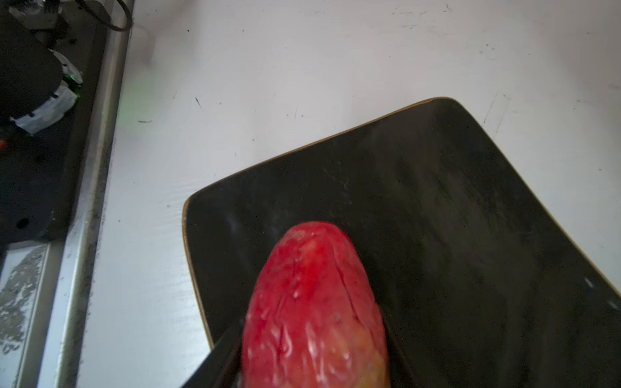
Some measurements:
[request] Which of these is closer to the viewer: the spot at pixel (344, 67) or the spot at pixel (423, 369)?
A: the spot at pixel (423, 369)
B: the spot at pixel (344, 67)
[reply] A: the spot at pixel (423, 369)
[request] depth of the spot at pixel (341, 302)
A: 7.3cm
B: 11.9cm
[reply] A: 7.3cm
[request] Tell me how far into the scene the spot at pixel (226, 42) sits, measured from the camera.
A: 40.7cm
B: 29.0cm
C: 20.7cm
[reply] C: 20.7cm
